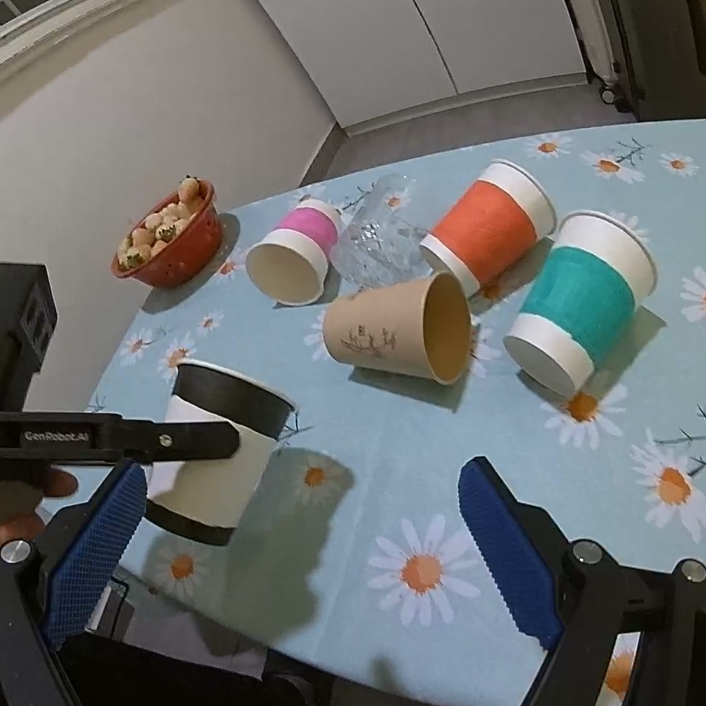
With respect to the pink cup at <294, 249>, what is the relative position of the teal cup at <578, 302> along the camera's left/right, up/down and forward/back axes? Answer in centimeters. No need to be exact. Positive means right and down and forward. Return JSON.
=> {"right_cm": 15, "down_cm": 6, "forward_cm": -17}
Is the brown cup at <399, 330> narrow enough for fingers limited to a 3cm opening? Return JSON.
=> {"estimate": false}
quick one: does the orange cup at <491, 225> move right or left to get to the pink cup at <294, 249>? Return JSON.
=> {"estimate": "left"}
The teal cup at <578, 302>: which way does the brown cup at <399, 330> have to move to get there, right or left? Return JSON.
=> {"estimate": "right"}
